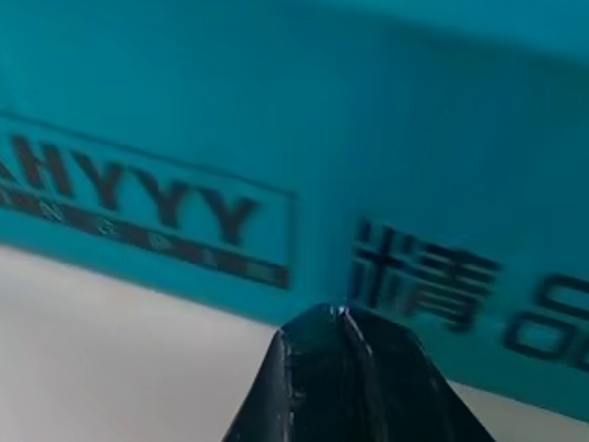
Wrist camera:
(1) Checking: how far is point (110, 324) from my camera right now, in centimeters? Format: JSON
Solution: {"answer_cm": 12.0}
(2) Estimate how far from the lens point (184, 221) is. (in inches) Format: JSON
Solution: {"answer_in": 4.1}
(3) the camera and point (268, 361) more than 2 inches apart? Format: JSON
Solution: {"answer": true}
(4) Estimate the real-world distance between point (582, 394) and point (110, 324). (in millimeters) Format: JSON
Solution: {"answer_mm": 74}
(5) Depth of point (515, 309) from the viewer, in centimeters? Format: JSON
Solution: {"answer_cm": 9.3}
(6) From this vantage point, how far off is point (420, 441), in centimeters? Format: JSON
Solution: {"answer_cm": 6.4}
